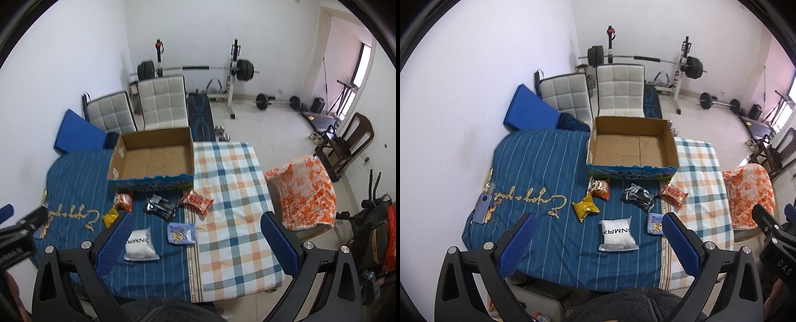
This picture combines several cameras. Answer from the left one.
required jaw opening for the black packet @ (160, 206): 7 cm.
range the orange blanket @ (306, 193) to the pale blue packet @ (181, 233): 57 cm.
